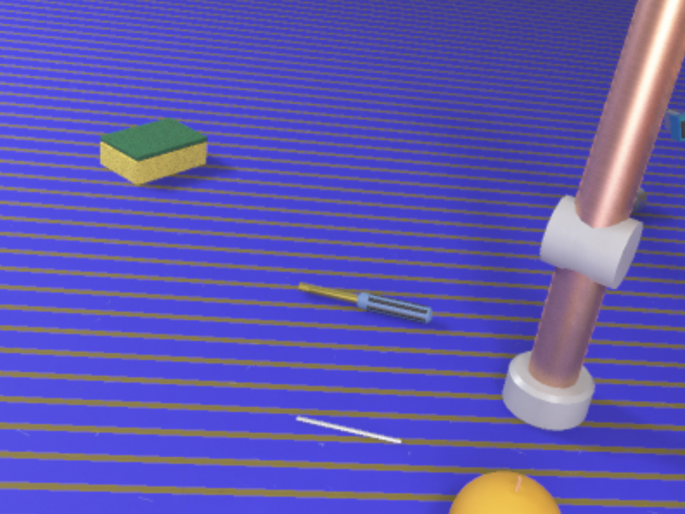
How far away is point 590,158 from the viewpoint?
2.425 feet

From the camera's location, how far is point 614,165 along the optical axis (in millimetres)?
722

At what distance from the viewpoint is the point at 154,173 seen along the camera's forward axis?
3.628 ft

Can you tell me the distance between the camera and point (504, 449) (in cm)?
79.0

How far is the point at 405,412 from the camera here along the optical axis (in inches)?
32.07

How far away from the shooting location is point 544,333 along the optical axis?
0.799 meters
